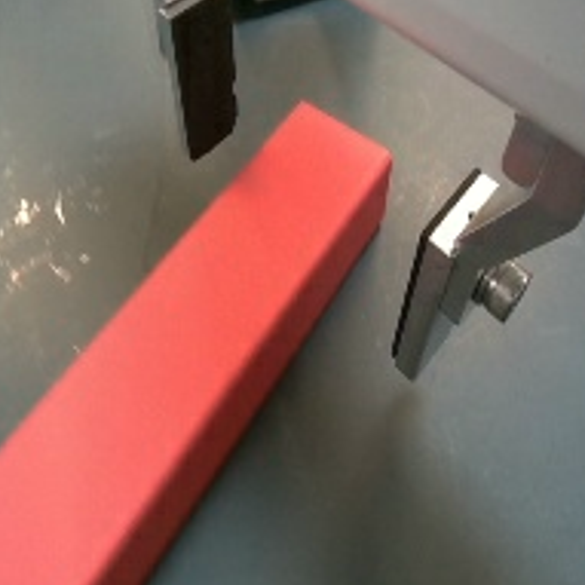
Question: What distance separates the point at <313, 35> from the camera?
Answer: It's 0.248 metres away.

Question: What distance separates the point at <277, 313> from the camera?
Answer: It's 0.138 metres away.

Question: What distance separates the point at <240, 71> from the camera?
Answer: It's 0.235 metres away.

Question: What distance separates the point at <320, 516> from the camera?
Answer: It's 0.136 metres away.

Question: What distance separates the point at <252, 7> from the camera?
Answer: It's 0.261 metres away.

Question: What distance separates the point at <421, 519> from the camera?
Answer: It's 0.135 metres away.

